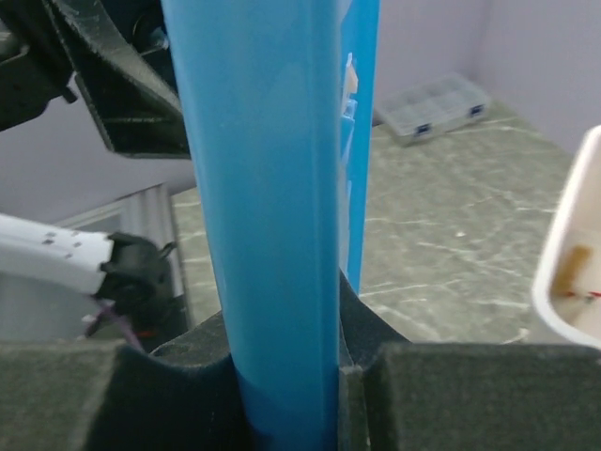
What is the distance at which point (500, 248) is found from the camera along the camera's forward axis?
0.60 meters

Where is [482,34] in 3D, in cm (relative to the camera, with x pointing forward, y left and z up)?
(82.2, -37.9, 39.8)

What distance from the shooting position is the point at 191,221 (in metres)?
0.76

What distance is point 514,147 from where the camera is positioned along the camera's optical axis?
29.19 inches

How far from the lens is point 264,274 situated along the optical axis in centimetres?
6.3

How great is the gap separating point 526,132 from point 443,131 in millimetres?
156

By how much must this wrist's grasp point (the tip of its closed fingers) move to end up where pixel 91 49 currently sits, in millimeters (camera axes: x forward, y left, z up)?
(70, 112, 111)

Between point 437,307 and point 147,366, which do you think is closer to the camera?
point 147,366

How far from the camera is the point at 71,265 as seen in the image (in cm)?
48.6

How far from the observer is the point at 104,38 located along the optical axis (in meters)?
0.21

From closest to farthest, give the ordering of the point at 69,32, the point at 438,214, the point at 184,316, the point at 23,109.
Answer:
the point at 69,32, the point at 23,109, the point at 184,316, the point at 438,214

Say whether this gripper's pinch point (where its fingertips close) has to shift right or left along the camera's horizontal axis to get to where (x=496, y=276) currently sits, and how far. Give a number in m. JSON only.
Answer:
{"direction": "right", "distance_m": 0.283}

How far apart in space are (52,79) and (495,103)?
81.2cm

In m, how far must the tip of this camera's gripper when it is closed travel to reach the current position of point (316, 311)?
0.08

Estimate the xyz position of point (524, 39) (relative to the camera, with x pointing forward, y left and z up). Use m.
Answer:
(0.723, -0.413, 0.342)

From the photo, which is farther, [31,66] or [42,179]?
[42,179]

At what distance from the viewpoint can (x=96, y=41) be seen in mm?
210

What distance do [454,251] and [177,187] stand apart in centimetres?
54.2

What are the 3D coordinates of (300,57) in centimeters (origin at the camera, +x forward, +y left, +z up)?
(5.0, 0.0, 2.1)

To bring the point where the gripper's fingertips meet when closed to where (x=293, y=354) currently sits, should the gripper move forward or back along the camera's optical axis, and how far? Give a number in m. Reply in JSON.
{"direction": "back", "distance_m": 0.080}

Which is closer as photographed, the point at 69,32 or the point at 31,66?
the point at 69,32

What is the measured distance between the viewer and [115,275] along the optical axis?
50.3 centimetres

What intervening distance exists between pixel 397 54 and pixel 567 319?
56.7 cm

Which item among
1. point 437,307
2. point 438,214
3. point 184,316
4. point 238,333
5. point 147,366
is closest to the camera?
point 147,366

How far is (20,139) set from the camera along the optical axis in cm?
67.9

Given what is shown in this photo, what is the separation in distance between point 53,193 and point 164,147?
2.086 feet

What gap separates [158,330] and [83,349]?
0.60m
